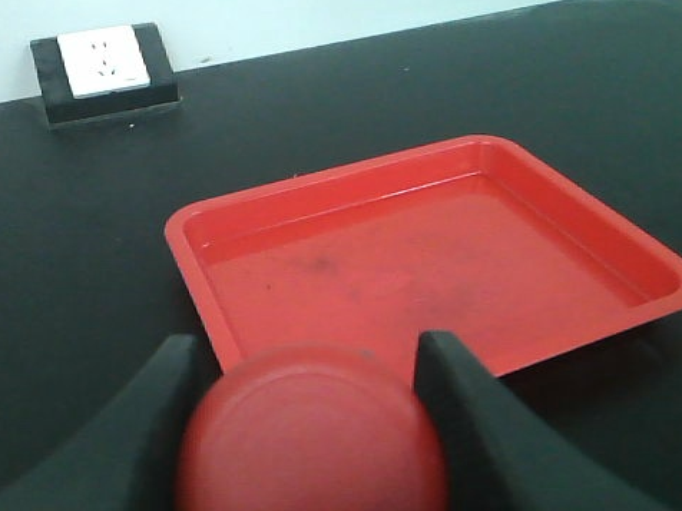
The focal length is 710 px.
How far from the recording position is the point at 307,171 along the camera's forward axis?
2.261 ft

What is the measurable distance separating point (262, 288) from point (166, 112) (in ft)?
1.139

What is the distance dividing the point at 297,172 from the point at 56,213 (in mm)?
226

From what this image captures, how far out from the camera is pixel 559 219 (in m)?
0.599

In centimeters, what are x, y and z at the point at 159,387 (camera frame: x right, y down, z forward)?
(-2.4, 1.8, 9.6)

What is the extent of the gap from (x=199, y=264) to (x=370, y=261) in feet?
0.446

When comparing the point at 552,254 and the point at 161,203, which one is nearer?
the point at 552,254

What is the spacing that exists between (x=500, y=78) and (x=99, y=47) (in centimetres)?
47.8

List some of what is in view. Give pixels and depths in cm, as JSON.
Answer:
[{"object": "red button cap", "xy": [310, 465], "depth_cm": 9.2}]

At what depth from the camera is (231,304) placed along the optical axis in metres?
0.529

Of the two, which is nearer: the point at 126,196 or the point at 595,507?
the point at 595,507

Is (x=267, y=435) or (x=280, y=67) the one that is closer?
(x=267, y=435)

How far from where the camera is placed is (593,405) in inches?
18.02

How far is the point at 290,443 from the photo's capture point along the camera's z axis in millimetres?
93

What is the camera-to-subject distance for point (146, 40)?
2.693ft

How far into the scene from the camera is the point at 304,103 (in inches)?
31.89

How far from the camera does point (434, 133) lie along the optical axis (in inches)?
29.36

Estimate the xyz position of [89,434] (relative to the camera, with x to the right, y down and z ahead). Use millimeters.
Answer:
(-30, 21, 86)
